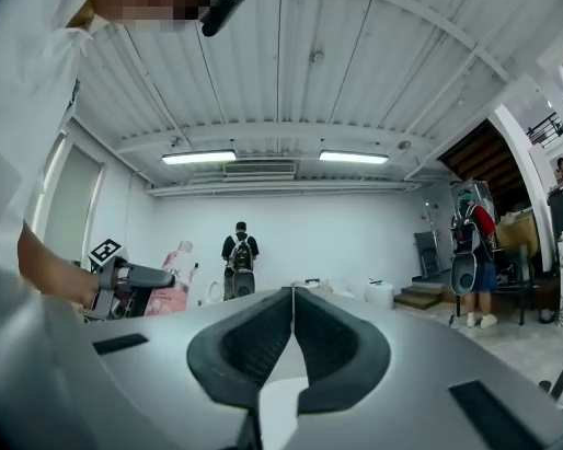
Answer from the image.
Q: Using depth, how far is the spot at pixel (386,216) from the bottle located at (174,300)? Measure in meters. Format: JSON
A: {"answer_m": 4.27}
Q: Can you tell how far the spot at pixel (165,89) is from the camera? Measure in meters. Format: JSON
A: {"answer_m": 1.35}
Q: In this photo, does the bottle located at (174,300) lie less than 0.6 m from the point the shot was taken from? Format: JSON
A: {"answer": true}
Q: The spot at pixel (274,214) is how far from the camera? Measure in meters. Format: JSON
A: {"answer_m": 3.52}
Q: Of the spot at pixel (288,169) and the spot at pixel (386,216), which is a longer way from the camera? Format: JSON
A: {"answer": "spot at pixel (386,216)"}
